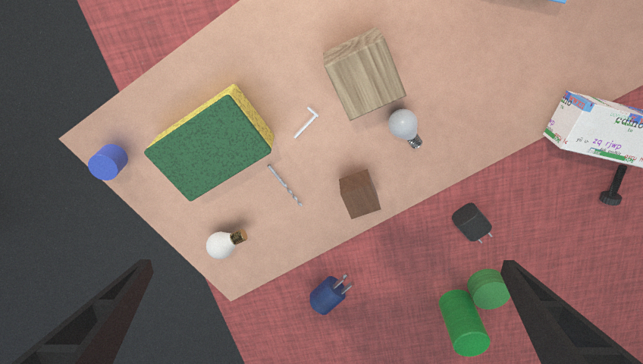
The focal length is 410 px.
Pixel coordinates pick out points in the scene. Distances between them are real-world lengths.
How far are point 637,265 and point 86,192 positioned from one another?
1.57 meters

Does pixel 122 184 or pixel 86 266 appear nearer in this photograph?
pixel 122 184

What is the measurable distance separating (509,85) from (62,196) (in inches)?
62.04

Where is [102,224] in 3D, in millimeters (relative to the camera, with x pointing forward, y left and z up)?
(1560, 822, -161)

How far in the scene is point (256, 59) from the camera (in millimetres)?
375

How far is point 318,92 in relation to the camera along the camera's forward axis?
390 mm

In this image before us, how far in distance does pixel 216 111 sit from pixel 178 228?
0.17 metres

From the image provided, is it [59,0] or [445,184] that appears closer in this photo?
[445,184]

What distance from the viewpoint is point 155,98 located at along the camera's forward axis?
39.2 centimetres

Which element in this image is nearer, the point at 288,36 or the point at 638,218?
the point at 288,36

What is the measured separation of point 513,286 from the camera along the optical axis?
0.12 meters

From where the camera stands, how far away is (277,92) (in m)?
0.39

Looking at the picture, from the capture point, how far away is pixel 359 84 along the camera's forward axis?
33.5 cm

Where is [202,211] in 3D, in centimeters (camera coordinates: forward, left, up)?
(45.4, 13.0, -3.2)

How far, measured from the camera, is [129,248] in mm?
1615

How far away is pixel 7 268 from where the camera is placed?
165.9 centimetres

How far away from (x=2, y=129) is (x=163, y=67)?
1.35m
